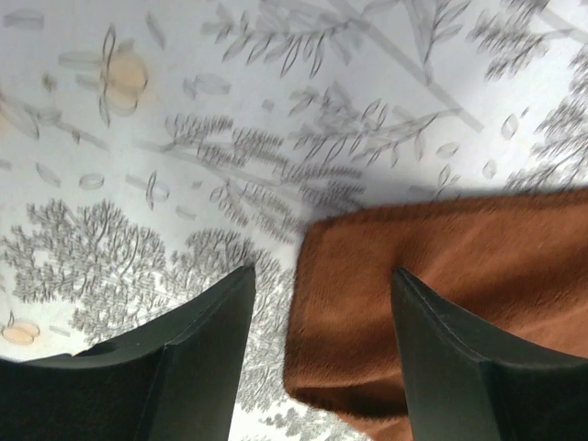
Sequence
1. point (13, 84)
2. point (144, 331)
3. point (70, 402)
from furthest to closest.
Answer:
1. point (13, 84)
2. point (144, 331)
3. point (70, 402)

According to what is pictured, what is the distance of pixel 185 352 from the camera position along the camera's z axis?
81 millimetres

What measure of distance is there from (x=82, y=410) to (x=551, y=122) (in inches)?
5.56

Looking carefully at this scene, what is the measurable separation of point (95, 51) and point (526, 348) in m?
0.123

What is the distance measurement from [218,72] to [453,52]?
6.6 centimetres

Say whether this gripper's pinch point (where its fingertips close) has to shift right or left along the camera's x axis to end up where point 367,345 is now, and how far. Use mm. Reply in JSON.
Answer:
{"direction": "right", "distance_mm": 22}

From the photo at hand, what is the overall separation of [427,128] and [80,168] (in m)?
0.107

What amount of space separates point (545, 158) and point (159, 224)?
133 millimetres

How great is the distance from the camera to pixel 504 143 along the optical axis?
124 millimetres

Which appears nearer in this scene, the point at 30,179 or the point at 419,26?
the point at 419,26

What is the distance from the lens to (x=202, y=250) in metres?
0.145

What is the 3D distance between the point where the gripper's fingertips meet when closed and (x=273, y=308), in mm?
28

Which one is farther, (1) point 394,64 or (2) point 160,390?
(1) point 394,64

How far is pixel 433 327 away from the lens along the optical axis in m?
0.089

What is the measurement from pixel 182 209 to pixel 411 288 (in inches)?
3.08

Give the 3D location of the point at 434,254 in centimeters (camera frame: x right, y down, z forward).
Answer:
(5.3, 1.3, 14.5)

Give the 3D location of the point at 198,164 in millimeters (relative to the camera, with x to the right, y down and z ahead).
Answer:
(-29, -17, 126)

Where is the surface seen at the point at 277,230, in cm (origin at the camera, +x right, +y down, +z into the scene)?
(-0.6, 0.3, 14.1)

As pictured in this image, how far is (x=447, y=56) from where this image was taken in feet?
0.356

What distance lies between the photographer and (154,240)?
141mm

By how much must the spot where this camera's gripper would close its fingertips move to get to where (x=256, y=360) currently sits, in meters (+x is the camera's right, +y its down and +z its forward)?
(-0.027, 0.043, 0.034)

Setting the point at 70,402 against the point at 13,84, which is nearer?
the point at 70,402

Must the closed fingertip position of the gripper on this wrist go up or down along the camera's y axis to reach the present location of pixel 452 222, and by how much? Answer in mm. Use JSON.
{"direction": "up", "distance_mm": 20}

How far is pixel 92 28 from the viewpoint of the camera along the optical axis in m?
0.103

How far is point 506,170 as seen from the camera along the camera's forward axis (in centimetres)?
13.0

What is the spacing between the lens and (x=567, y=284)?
0.152 meters

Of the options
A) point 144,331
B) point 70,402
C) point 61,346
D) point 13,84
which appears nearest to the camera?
point 70,402
